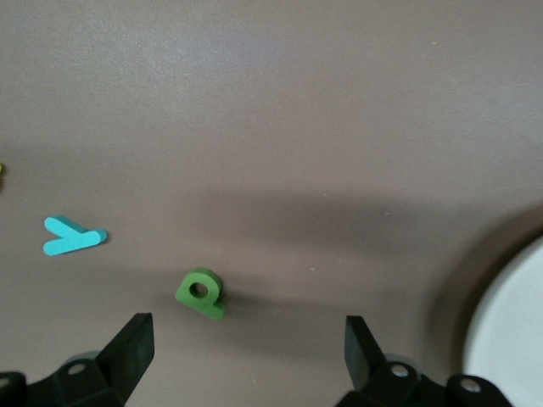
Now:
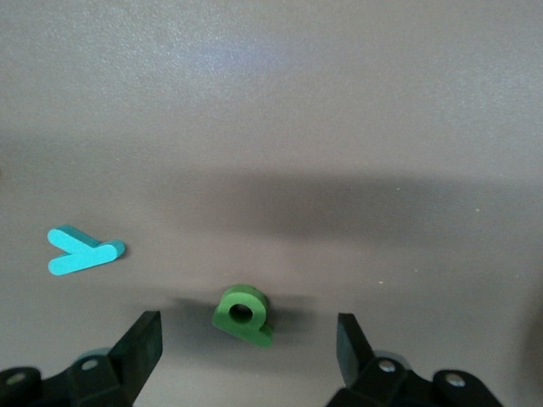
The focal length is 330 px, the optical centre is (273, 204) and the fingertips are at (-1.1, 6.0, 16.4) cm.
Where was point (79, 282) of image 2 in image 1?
[67, 262]
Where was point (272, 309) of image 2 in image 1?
[225, 288]
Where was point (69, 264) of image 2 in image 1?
[60, 247]
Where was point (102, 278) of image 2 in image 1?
[86, 259]
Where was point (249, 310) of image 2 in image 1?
[205, 288]
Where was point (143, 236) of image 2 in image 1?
[123, 226]
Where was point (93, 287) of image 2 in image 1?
[79, 267]
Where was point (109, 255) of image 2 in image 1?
[94, 240]
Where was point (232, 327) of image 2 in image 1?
[191, 301]
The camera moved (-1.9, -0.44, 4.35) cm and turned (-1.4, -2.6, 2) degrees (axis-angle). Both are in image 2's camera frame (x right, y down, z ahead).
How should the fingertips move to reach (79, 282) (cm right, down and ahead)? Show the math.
Match in image 1: (67, 262)
Lens distortion: small
With the camera's turn undone = (67, 262) rotated by (1.4, 2.6, -2) degrees = (90, 259)
Shift in y = 259 - 282 = -23 px
Pixels from centre = 259 - 204 = 55 px
Depth = (focal length * move down - pixels from centre * move ahead) / shift = (330 * (-0.44) - 55 * 4.35) / (-23) = (-145.2 - 239.25) / (-23) = -384.45 / (-23) = 16.7 cm
Right of the camera ≈ -10.0 cm
Down from the camera ≈ 4.0 cm
Offset = (right, down, depth) - fingertips = (-10.0, 4.0, 16.7) - (-1.1, 6.0, 16.4) = (-8.9, -2.0, 0.3) cm
Between the fingers? no
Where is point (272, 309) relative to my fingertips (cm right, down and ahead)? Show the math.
Match in image 1: (225, 288)
Lens distortion: small
With the camera's turn undone = (225, 288) rotated by (1.4, 2.6, -2) degrees = (243, 280)
Shift in x = 243 - 272 = -29 px
Pixels from centre = 243 - 273 = -30 px
Depth = (focal length * move right - pixels from centre * move ahead) / shift = (330 * (-1.9) - (-30) * 4.35) / (-29) = (-627 - (-130.5)) / (-29) = -496.5 / (-29) = 17.1 cm
Right of the camera = (x - centre x) * depth / focal length = (272 - 273) * 17.1 / 330 = -0.1 cm
Down from the camera = (y - centre y) * depth / focal length = (309 - 204) * 17.1 / 330 = 5.4 cm
Offset = (right, down, depth) - fingertips = (-0.1, 5.4, 17.1) - (-1.1, 6.0, 16.4) = (1.0, -0.6, 0.7) cm
Between the fingers? maybe
